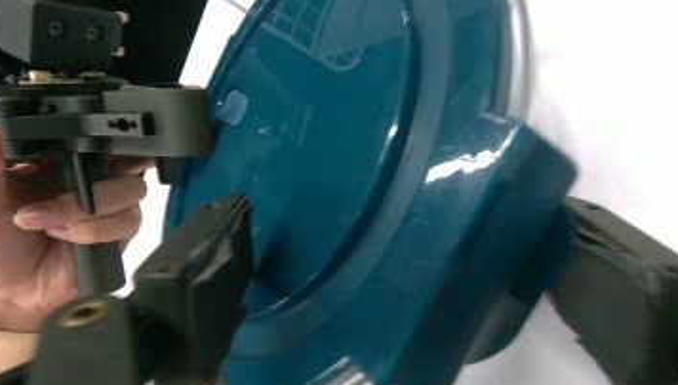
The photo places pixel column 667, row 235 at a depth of 4.0 inches.
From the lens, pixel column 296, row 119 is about 4.6 inches away.
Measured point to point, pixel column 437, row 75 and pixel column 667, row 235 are 2.9 inches apart.
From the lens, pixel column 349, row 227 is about 2.9 inches away.
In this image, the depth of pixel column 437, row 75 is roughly 3.3 inches.
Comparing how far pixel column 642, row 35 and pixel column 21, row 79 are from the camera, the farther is pixel column 21, row 79.
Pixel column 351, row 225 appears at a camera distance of 2.9 inches.
